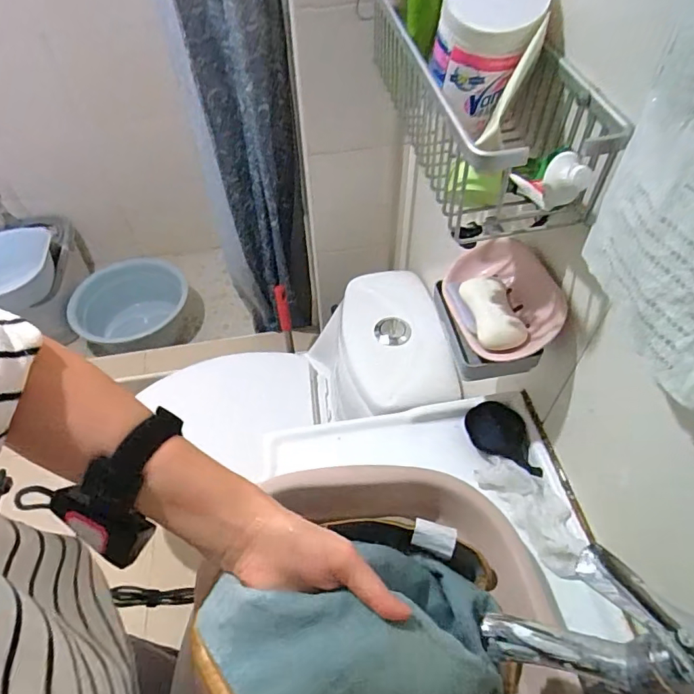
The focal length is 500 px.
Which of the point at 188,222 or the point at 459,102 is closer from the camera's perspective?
the point at 459,102

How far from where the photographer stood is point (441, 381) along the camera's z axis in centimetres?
88.9

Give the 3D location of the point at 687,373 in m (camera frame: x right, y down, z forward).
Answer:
(0.200, 0.015, 0.298)

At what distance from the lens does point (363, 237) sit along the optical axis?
126.4 cm

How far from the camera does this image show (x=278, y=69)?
94.9cm

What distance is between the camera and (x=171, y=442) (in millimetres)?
343

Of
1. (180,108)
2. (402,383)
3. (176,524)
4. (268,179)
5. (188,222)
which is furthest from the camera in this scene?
(188,222)

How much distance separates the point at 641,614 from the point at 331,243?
3.627 feet

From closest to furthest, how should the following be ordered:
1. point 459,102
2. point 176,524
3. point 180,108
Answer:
point 176,524, point 459,102, point 180,108

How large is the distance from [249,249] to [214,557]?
1069 millimetres

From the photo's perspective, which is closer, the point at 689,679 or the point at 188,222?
the point at 689,679

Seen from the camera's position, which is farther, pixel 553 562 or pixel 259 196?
pixel 259 196

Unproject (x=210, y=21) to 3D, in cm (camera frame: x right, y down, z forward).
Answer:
(-23.9, -56.9, 87.6)

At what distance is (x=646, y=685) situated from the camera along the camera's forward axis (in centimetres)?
33.2

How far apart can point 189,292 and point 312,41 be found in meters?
1.347

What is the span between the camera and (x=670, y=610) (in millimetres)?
315

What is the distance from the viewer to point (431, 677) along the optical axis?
31.1 centimetres

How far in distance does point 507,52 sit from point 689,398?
0.321m

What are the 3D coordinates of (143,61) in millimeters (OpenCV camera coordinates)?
(-657, -921, 1609)

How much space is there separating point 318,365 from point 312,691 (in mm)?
950

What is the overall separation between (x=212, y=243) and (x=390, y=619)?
216.0 centimetres

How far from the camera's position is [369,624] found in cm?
32.0

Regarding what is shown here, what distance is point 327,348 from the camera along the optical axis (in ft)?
4.013
